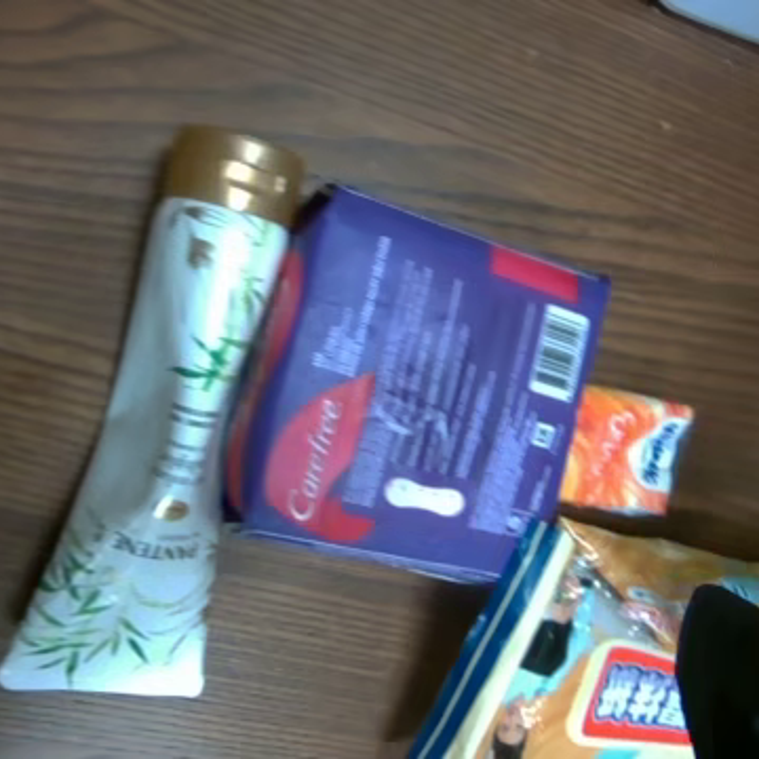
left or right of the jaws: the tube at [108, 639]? left
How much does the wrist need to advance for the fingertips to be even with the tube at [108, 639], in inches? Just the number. 4.3
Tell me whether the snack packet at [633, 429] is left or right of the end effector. right
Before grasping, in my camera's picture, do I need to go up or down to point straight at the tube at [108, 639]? down
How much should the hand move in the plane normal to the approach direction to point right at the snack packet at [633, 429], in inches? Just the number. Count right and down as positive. (5.4, 2.9)
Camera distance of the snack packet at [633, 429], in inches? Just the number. 11.3
